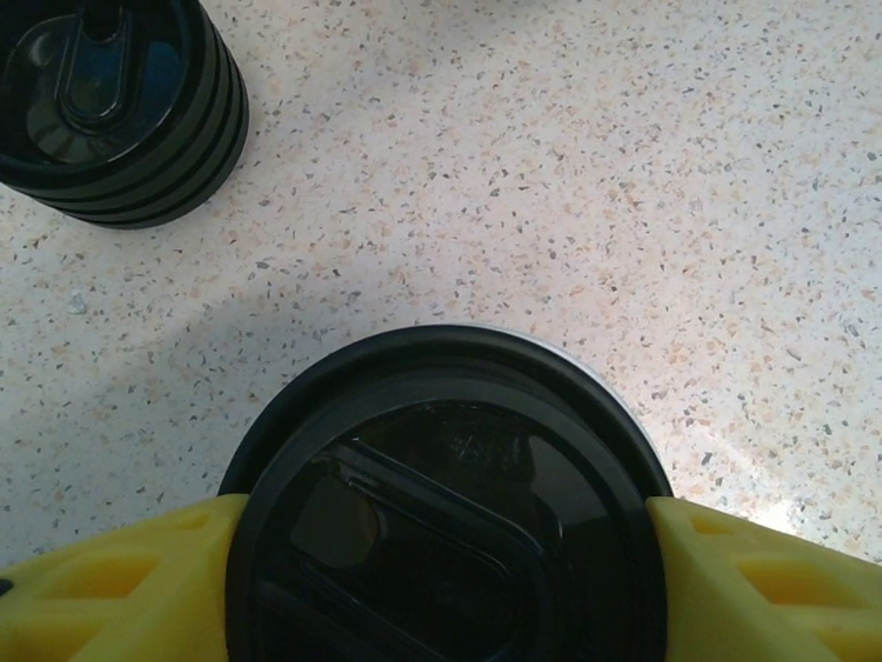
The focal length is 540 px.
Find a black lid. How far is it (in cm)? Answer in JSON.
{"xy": [443, 510], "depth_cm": 8.4}
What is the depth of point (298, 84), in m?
0.227
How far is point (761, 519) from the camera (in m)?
0.193
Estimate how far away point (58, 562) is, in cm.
6.8
